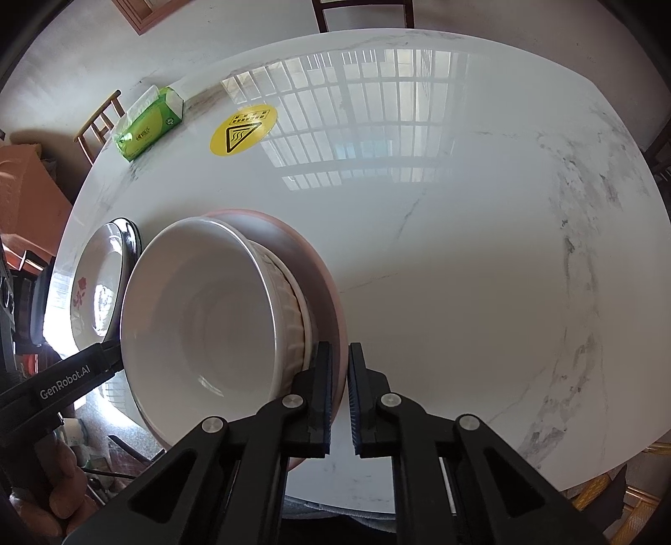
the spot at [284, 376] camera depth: 3.5 inches
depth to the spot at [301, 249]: 4.8 inches
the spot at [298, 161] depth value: 9.4 inches
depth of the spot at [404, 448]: 2.2 inches
